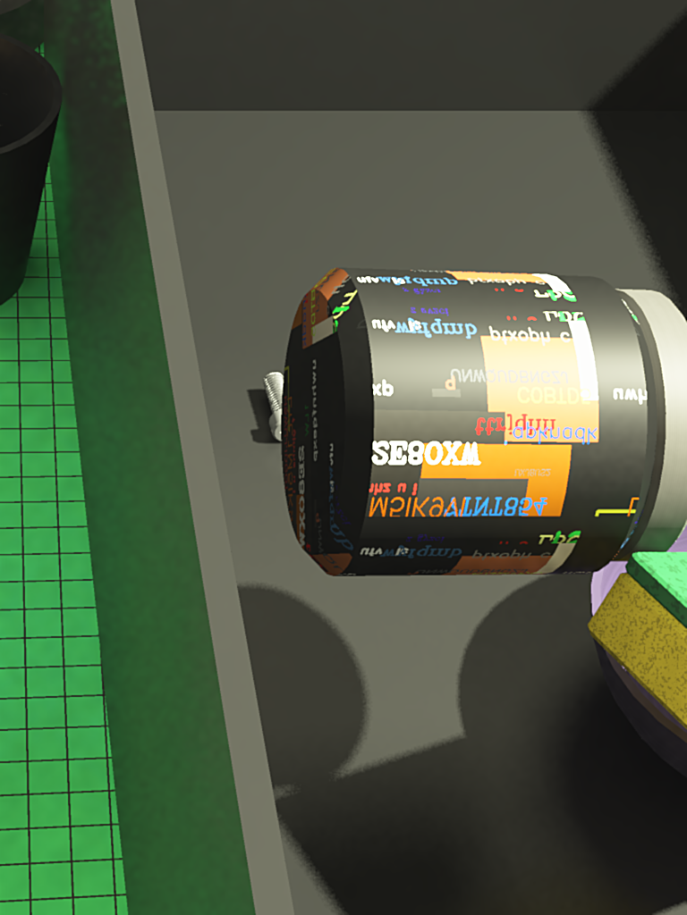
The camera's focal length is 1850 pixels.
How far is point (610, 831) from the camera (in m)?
0.58
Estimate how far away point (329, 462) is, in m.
0.49
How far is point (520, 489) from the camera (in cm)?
48.3
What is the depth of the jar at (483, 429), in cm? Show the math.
True size: about 8.3 cm
Opposite edges: (483, 272), (483, 574)
Size in the image = 574 - 272 = 302 px
Distance from the camera = focal length * true size / size in the image = 1850 * 8.3 / 302 = 50.8 cm
